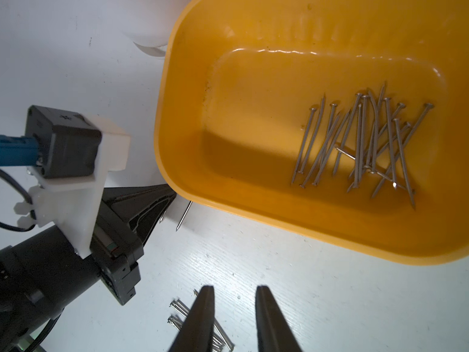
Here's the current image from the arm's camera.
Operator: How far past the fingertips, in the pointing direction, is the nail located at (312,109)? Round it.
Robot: 0.14 m.
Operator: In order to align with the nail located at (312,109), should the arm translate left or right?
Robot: Right.
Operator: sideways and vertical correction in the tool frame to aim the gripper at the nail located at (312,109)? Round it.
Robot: 0.07 m to the right, then 0.06 m up.
